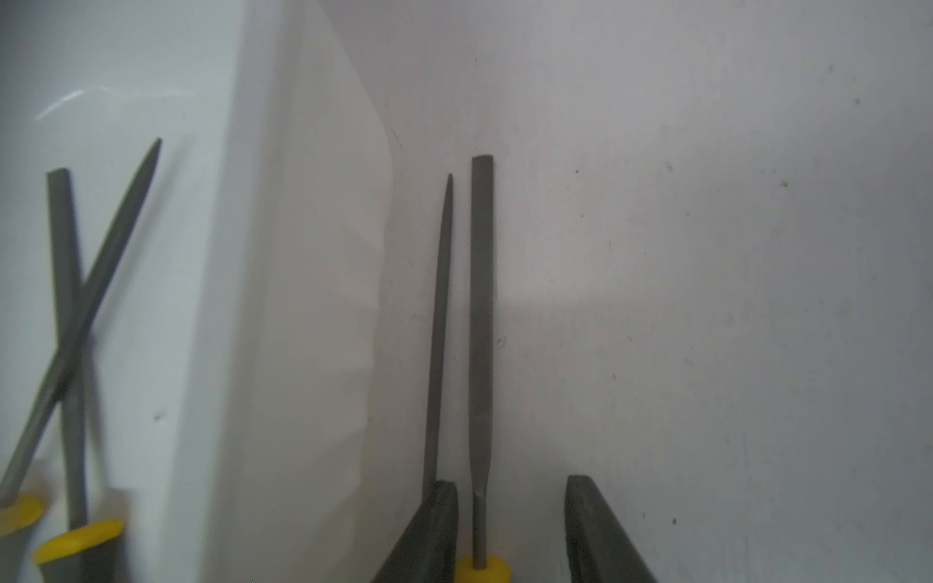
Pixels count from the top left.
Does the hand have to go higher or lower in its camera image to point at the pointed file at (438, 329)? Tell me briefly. Up, as the camera sees it.
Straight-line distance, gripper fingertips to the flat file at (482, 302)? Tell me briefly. About 5.2 cm.
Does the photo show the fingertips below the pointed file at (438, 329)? Yes.
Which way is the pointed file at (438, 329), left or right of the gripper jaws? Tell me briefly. I'm going with left.
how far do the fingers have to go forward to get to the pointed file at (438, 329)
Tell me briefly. Roughly 2.9 cm ahead of the tips.
